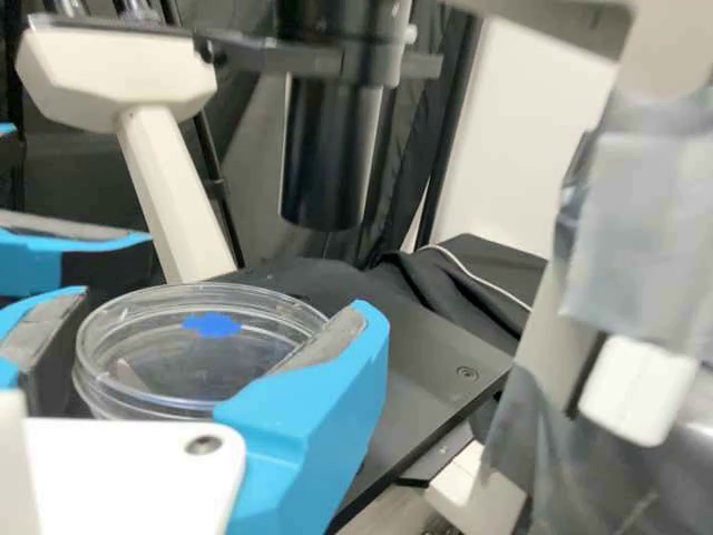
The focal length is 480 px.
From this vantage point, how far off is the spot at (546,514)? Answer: 6.8 inches.
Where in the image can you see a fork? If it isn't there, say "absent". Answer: absent
